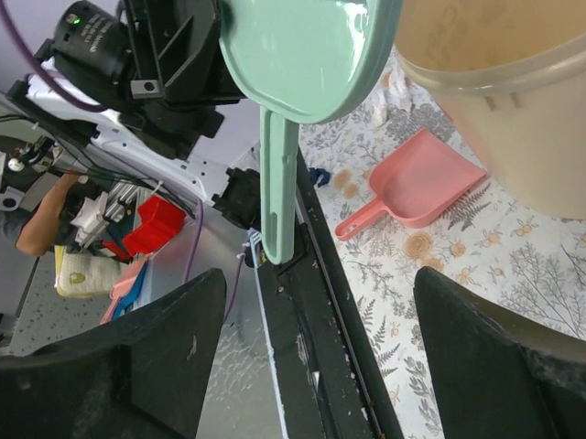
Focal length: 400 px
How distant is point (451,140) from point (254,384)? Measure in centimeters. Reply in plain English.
Straight line: 46.5 centimetres.
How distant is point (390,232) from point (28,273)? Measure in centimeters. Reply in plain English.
Straight line: 260.1 centimetres.
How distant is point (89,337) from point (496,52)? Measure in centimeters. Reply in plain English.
Straight line: 47.4 centimetres.
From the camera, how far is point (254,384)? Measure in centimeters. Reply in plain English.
Around 59.8 centimetres.
